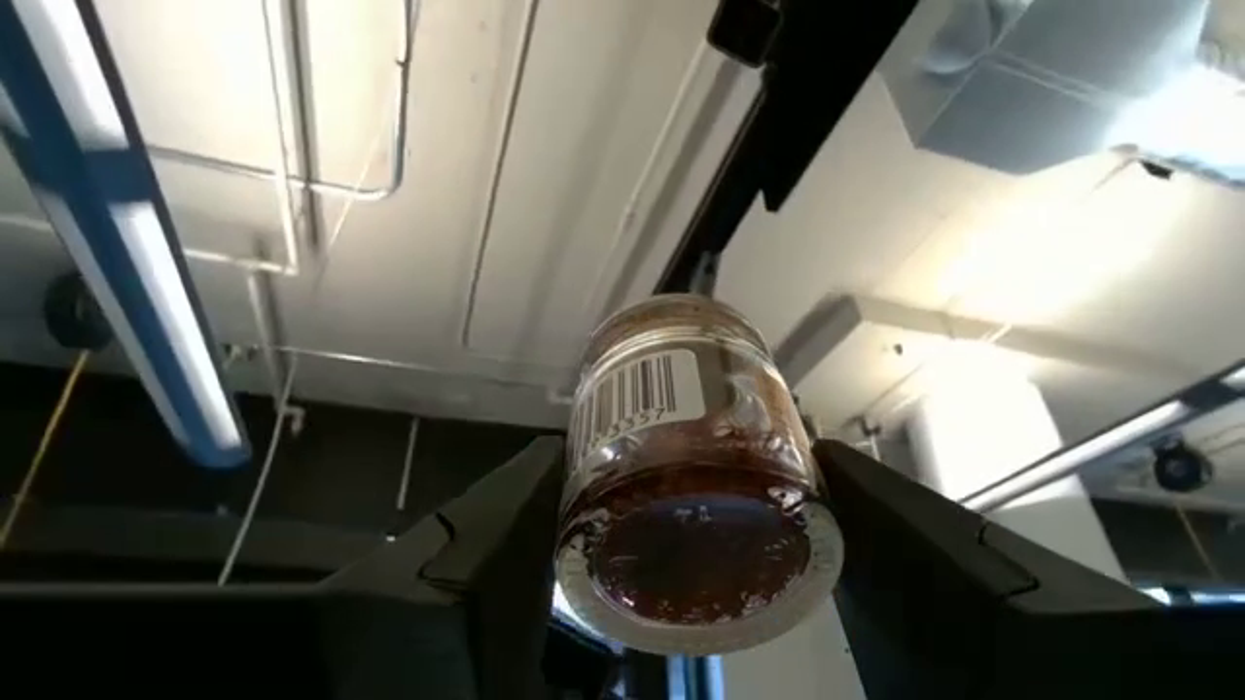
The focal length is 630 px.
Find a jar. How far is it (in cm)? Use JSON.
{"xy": [697, 533], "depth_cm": 8.6}
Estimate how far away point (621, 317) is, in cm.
12.3
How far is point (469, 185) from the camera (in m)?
2.238
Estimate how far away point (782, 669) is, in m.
3.010
